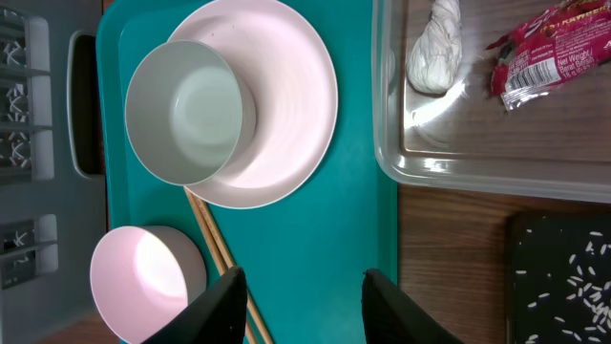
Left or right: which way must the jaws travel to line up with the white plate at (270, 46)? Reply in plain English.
The answer is left.
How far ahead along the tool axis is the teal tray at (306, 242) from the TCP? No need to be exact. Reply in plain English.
16 centimeters more.
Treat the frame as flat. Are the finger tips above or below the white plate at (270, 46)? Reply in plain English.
The finger tips appear below the white plate at (270, 46) in the frame.
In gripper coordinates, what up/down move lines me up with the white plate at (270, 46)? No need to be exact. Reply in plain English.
Shift 6 centimeters up.
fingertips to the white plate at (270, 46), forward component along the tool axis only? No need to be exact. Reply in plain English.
23 centimeters ahead.
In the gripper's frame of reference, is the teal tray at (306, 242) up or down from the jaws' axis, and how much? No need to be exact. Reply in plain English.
Move the gripper 11 centimeters down.
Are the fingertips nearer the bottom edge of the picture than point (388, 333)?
No.
